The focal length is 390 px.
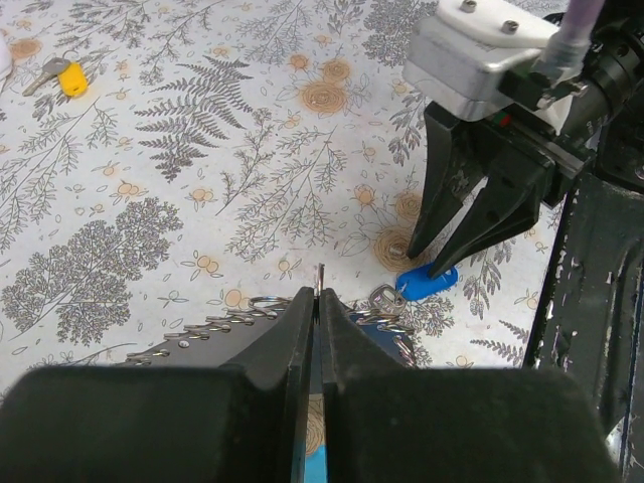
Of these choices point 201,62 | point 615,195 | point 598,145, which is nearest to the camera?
point 615,195

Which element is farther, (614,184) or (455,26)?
(614,184)

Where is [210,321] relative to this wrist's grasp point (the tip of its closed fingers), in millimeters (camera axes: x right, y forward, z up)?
(-72, 112, -31)

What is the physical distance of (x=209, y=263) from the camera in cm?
28.4

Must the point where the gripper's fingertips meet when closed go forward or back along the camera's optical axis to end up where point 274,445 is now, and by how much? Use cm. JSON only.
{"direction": "back", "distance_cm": 9.4}

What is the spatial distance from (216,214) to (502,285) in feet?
0.73

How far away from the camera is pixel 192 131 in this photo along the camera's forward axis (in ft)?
1.12

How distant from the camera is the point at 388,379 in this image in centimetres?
3.4

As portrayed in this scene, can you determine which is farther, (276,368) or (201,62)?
(201,62)

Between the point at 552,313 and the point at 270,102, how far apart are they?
11.57 inches

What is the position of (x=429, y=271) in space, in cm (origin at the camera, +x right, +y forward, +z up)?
(7.4, 27.7, -1.7)

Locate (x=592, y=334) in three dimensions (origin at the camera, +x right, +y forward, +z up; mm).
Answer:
(189, 272, -62)

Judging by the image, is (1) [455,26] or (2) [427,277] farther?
(2) [427,277]

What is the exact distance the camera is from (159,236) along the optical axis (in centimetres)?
29.2

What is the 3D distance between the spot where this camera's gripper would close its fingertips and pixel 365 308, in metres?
0.13

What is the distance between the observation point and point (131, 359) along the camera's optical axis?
0.780 ft

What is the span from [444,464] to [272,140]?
33.5 centimetres

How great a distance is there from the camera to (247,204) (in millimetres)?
309

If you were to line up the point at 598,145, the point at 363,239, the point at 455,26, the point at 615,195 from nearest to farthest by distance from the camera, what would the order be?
the point at 455,26, the point at 363,239, the point at 615,195, the point at 598,145

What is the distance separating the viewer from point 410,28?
1.404ft

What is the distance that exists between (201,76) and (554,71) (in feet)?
1.08

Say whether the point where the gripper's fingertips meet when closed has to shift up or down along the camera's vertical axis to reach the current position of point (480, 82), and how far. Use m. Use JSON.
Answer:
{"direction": "up", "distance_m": 0.077}

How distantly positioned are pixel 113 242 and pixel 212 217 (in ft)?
0.24

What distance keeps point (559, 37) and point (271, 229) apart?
21.7 cm

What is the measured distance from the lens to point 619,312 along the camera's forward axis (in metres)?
0.28

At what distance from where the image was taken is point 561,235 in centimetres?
31.1

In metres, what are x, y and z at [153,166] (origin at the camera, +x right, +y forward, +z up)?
(-0.141, 0.322, 0.066)
